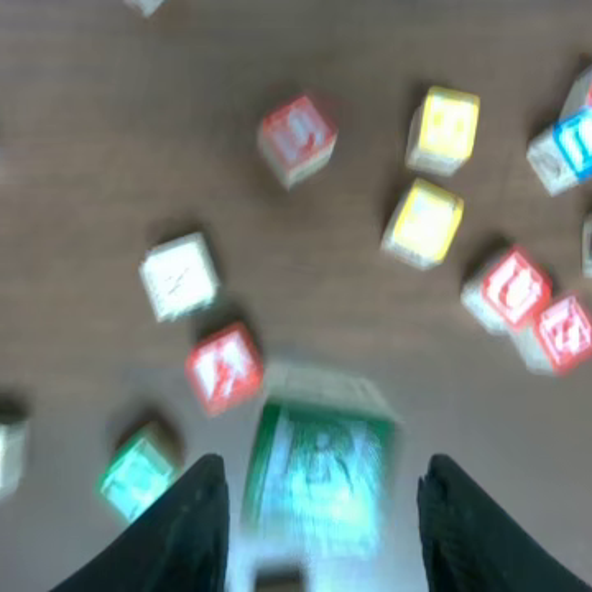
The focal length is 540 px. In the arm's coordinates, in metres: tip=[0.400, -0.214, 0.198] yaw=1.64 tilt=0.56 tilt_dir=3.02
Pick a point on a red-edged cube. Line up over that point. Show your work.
Red-edged cube: at (226, 370)
Where the gripper would land: (273, 391)
Error right in the image ≈ -0.025 m
Error up in the image ≈ 0.013 m
Image right, in the arm's axes = (cos(yaw), sin(yaw)) = (cos(1.64), sin(1.64)) = (-0.069, 0.998)
Image up, in the arm's axes = (-sin(yaw), cos(yaw)) = (-0.998, -0.069)
Move = error right · image right + error up · image up = -0.025 · (-0.069, 0.998) + 0.013 · (-0.998, -0.069) = (-0.011, -0.026) m
Goal = tip + move = (0.400, -0.214) + (-0.011, -0.026) = (0.389, -0.240) m
Distance to move = √((-0.011)² + (-0.026)²) = 0.028 m
Lined up before moving (within 0.02 m)? 0.028 ≥ 0.02, so no
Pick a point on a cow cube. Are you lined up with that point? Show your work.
Cow cube: at (178, 273)
Where the gripper would land: (273, 391)
Error right in the image ≈ -0.050 m
Error up in the image ≈ 0.061 m
Image right, in the arm's axes = (cos(yaw), sin(yaw)) = (cos(1.64), sin(1.64)) = (-0.069, 0.998)
Image up, in the arm's axes = (-sin(yaw), cos(yaw)) = (-0.998, -0.069)
Move = error right · image right + error up · image up = -0.050 · (-0.069, 0.998) + 0.061 · (-0.998, -0.069) = (-0.057, -0.054) m
Goal = tip + move = (0.400, -0.214) + (-0.057, -0.054) = (0.343, -0.268) m
Distance to move = √((-0.057)² + (-0.054)²) = 0.079 m
Lined up (within 0.02 m)? 0.079 ≥ 0.02, so no
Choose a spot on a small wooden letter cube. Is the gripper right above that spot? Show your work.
Small wooden letter cube: at (426, 219)
Where the gripper would land: (273, 391)
Error right in the image ≈ 0.076 m
Error up in the image ≈ 0.092 m
Image right, in the arm's axes = (cos(yaw), sin(yaw)) = (cos(1.64), sin(1.64)) = (-0.069, 0.998)
Image up, in the arm's axes = (-sin(yaw), cos(yaw)) = (-0.998, -0.069)
Move = error right · image right + error up · image up = 0.076 · (-0.069, 0.998) + 0.092 · (-0.998, -0.069) = (-0.097, 0.069) m
Goal = tip + move = (0.400, -0.214) + (-0.097, 0.069) = (0.303, -0.145) m
Distance to move = √((-0.097)² + 0.069²) = 0.119 m
Lined up (within 0.02 m)? 0.119 ≥ 0.02, so no
